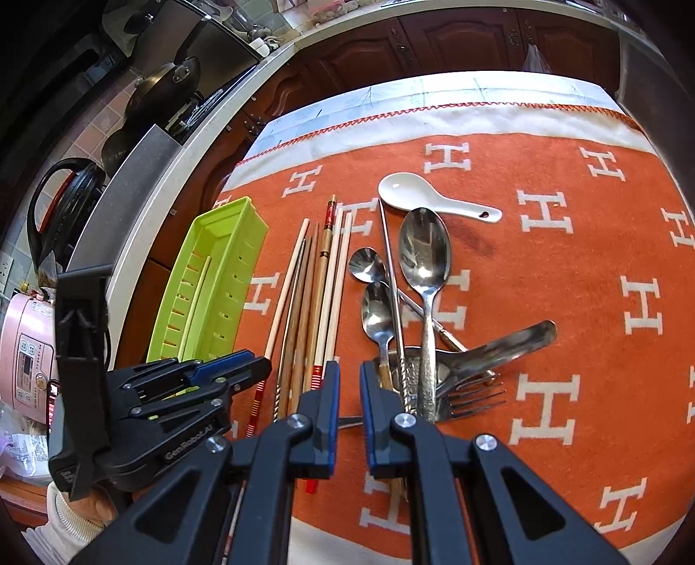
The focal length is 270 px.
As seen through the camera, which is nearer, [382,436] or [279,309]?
[382,436]

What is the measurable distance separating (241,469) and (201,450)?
0.01 m

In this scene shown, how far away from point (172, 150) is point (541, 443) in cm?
67.3

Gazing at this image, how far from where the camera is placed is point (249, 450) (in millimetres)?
68

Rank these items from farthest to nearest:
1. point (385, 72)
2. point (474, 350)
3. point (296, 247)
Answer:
1. point (385, 72)
2. point (296, 247)
3. point (474, 350)

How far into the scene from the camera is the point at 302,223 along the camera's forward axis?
0.867 ft

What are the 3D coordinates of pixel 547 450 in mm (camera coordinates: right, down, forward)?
(124, 93, 110)

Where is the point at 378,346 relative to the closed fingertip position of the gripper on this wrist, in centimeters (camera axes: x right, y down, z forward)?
(2.0, -0.3, 5.8)

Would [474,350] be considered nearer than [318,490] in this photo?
Yes

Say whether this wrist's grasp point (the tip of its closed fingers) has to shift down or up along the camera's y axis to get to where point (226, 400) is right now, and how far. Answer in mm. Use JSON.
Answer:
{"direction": "down", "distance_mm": 24}

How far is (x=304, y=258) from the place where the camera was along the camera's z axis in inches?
9.69

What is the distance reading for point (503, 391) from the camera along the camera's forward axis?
0.455 ft

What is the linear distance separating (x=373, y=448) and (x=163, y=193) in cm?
48.0

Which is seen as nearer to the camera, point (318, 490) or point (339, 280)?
point (318, 490)

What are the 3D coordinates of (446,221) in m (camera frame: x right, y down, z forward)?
(0.079, -0.064, 0.199)

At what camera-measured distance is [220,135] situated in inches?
17.30

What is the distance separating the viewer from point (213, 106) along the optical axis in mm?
460

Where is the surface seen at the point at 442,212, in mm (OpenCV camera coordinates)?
(71, -66, 184)

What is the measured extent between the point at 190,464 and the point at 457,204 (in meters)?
0.21

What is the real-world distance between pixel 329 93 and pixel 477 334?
993 mm

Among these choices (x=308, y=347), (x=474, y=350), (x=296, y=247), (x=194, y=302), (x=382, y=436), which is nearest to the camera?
(x=382, y=436)

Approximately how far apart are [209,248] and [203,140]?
0.26 m

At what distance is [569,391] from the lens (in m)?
0.12

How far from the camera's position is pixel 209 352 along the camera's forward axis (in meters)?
0.22

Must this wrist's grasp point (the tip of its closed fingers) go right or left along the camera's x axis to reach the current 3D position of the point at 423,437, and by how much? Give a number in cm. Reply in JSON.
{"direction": "right", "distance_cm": 2.1}

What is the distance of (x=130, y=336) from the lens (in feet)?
1.08

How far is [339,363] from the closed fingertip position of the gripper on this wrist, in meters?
0.07
